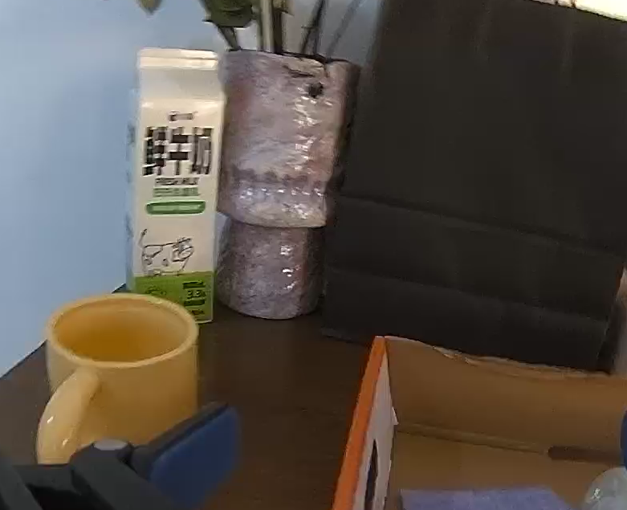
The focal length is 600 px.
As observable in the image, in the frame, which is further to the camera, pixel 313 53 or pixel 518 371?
pixel 313 53

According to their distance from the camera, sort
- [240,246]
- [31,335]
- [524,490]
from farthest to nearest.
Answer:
[31,335], [240,246], [524,490]

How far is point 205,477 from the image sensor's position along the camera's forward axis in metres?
0.118

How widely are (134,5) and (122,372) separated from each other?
0.482 m

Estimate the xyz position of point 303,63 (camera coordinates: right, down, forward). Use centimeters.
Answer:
(-1.2, -16.0, 48.6)

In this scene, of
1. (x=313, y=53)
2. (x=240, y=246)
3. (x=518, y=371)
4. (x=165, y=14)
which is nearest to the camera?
(x=518, y=371)

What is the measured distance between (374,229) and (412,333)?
0.102 m

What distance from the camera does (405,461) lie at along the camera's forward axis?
14.97 inches

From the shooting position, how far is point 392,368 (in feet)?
1.312

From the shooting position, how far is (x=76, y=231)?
0.729m

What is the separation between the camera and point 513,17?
17.93 inches

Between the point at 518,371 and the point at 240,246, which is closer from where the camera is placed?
the point at 518,371

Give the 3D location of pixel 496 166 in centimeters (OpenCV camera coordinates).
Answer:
(15.3, -7.5, 48.5)

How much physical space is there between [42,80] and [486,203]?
1.836ft

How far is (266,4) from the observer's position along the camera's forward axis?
475 millimetres

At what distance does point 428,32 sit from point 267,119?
15.4cm

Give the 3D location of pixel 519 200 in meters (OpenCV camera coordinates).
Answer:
(0.174, -0.047, 0.486)

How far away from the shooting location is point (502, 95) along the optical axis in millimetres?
471

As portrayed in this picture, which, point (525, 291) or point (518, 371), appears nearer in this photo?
point (518, 371)

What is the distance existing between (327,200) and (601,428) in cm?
30.4

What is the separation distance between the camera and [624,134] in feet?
1.453

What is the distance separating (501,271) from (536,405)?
15.0 centimetres

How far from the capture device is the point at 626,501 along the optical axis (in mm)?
272
